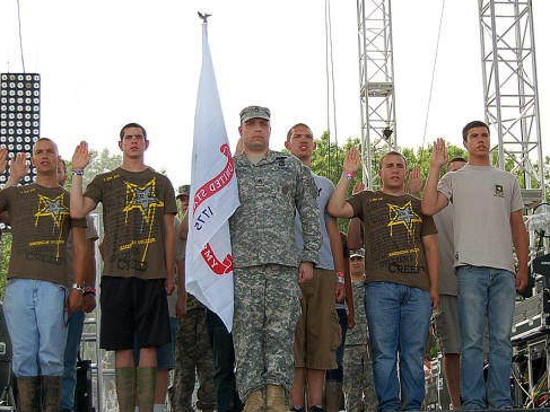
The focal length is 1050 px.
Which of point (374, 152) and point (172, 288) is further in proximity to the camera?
point (374, 152)

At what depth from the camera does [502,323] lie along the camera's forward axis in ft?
20.8

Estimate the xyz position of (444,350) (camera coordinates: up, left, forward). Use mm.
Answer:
(-961, -1126, 6979)

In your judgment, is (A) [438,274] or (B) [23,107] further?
(B) [23,107]

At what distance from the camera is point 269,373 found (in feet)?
18.4

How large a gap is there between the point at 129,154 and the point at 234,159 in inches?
24.8

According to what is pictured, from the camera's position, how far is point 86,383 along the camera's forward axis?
8.79 meters

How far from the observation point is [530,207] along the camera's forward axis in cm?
1447

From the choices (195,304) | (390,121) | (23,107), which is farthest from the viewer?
(390,121)

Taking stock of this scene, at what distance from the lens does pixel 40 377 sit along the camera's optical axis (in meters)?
6.12

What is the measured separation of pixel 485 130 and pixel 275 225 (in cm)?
166

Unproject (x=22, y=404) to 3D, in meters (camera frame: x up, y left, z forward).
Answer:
(-1.12, 1.42, 5.85)

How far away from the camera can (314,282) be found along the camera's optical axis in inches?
252

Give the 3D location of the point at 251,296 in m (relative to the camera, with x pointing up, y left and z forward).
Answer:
(-0.50, 0.13, 5.75)

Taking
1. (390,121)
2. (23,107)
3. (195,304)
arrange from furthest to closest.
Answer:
1. (390,121)
2. (23,107)
3. (195,304)

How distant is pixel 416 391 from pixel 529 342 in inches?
197

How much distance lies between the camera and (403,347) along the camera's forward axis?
6.32 m

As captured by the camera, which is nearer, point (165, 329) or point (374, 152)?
point (165, 329)

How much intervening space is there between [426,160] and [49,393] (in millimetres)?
30862

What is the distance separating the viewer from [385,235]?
21.2ft

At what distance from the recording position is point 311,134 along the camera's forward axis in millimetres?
6785

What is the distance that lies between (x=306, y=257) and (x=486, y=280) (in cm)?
118

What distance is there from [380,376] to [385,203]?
3.53 feet
